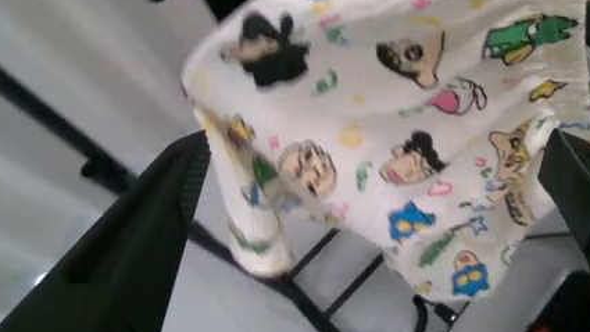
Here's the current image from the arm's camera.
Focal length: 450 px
The surface at x=139, y=46 is at a depth of 45.4 inches.
In this photo, of the surface at x=376, y=329 and the surface at x=569, y=302, the one closer to the camera is the surface at x=569, y=302.
The surface at x=555, y=270 sits 30.0 inches from the camera.
The camera is separated from the surface at x=317, y=306 by 44.0 inches.
Looking through the camera, the surface at x=160, y=106 is about 52.1 inches away.
The estimated depth of the surface at x=375, y=254 from the camera is 44.5 inches.
The surface at x=160, y=106 and the surface at x=555, y=270 sit about 42.4 inches from each other.
